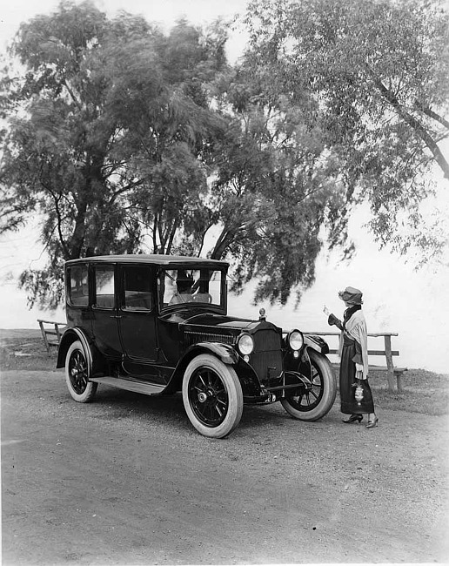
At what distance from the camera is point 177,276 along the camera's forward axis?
6.08 m

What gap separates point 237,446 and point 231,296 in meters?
2.21

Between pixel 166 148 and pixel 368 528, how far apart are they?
19.5 ft

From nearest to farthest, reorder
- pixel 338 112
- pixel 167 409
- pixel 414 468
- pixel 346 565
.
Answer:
pixel 346 565 → pixel 414 468 → pixel 167 409 → pixel 338 112

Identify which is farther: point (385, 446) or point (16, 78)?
point (16, 78)

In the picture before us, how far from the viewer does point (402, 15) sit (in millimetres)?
6820

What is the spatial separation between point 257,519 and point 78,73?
655 cm

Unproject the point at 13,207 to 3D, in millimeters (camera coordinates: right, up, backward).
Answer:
(-2782, 992, -7449)

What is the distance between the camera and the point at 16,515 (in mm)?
3584

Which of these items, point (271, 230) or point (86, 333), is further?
point (271, 230)

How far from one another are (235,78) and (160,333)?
397 centimetres

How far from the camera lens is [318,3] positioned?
6.85 meters

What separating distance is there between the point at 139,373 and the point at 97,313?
0.89 meters

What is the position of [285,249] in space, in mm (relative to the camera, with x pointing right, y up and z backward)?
(881, 481, -8109)

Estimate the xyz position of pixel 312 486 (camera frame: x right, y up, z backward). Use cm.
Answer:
(63, -146, -405)

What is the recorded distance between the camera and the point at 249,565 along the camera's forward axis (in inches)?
121

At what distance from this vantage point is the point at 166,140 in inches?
316

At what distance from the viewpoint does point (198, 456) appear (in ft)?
15.5

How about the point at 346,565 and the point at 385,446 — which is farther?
the point at 385,446

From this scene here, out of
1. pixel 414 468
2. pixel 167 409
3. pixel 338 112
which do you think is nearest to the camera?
pixel 414 468

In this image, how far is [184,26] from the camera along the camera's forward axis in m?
6.49

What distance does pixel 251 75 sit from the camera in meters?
7.73

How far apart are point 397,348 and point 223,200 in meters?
3.19
